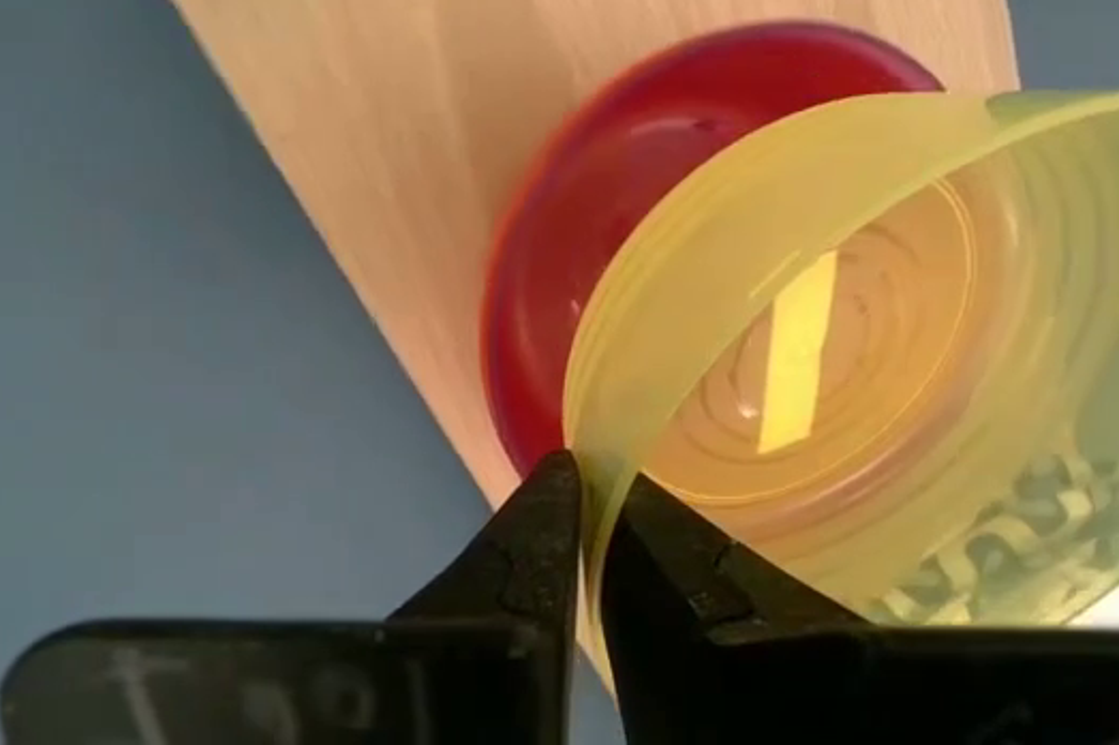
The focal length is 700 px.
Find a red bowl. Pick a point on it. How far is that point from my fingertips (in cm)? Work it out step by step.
Where the fingertips would meet: pixel (585, 480), depth ≈ 10.9 cm
Red bowl: pixel (737, 78), depth ≈ 15.5 cm
Ahead = object depth − fingertip depth = 15.5 − 10.9 = 4.6 cm
Right of the fingertips ≈ 3.9 cm
Down from the fingertips ≈ -8.2 cm
Total distance = √(ahead² + right² + down²) = √(4.6² + 3.9² + (-8.2)²) = 10.2 cm
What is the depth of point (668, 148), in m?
0.160
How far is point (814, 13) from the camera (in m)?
0.180
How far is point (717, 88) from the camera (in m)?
0.156
